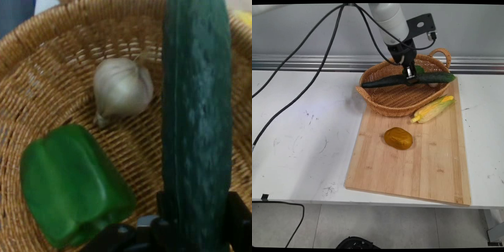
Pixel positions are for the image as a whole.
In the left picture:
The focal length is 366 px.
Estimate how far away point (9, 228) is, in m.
0.299
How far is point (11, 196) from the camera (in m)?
0.307
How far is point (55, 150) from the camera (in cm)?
25.6
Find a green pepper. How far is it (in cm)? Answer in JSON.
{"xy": [74, 185], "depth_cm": 24.6}
